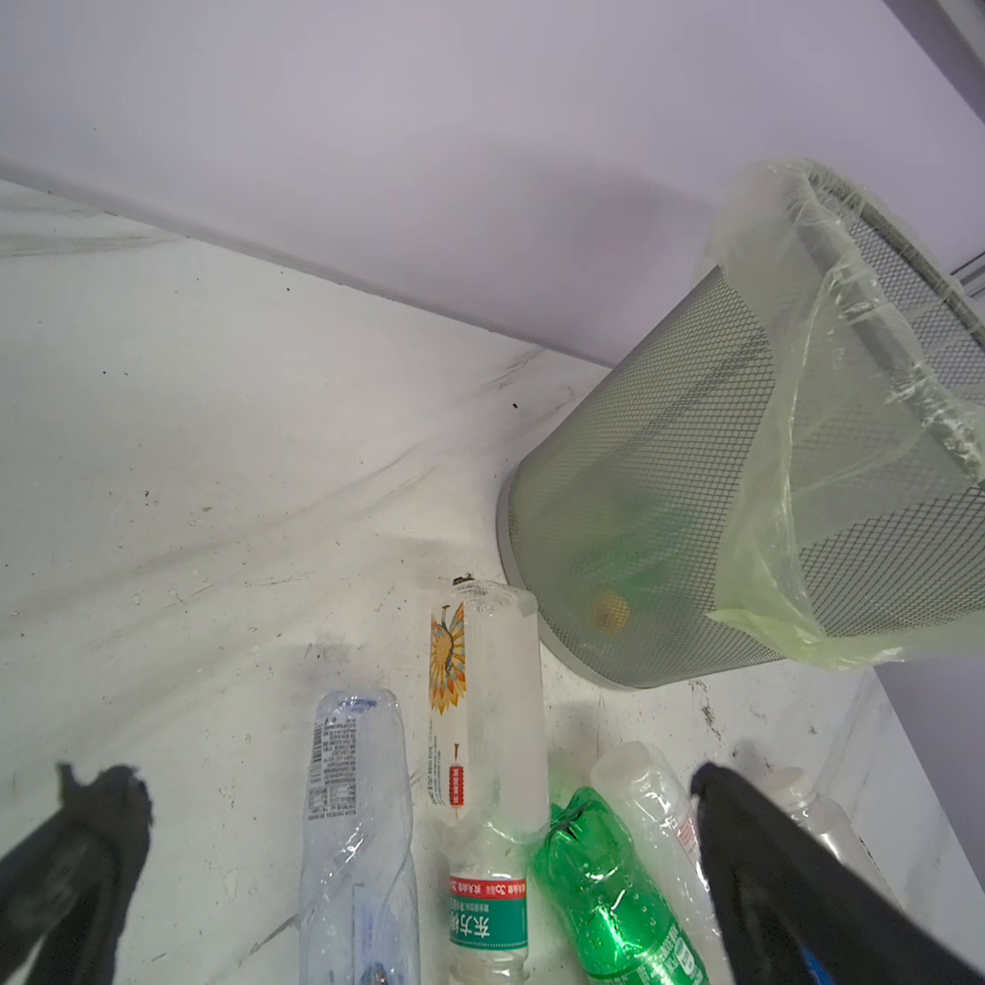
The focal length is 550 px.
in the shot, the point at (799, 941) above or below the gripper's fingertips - Below
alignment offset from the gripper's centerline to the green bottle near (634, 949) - Right by 11.3 centimetres / down by 26.3 centimetres
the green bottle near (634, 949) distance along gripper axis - 10.1 centimetres
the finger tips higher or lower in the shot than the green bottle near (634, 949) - Higher
